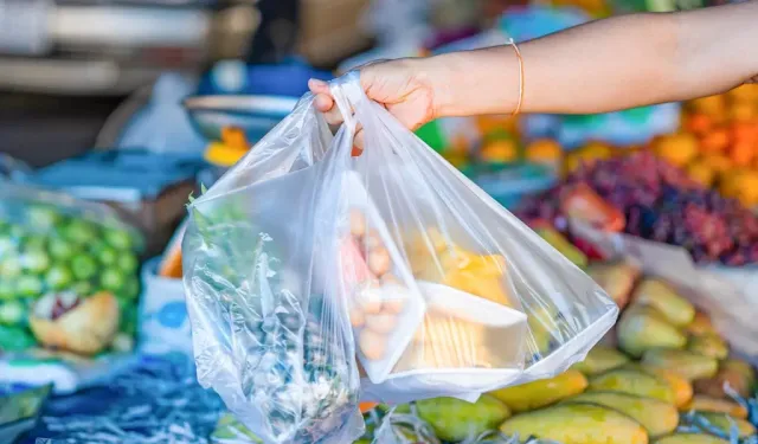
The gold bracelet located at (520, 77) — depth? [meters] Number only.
1.20

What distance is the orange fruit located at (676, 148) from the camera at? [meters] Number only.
2.11

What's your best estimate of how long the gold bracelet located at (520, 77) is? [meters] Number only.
0.07

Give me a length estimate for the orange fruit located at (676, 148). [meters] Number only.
0.08

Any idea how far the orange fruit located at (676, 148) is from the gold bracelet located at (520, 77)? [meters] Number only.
0.98

